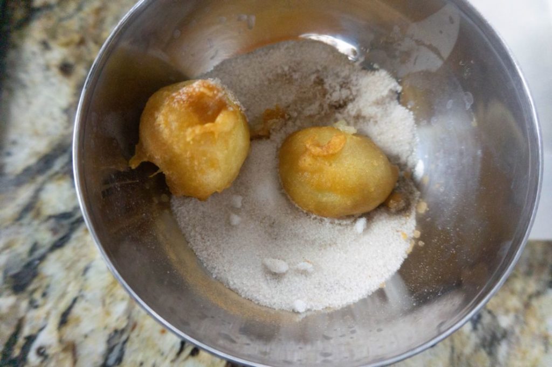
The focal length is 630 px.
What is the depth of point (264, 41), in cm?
28.3
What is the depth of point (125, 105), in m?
0.244
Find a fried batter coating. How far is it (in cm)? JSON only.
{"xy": [193, 137], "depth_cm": 23.4}
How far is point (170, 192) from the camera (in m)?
0.261
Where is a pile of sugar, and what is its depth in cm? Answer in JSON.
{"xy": [264, 210], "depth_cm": 26.8}
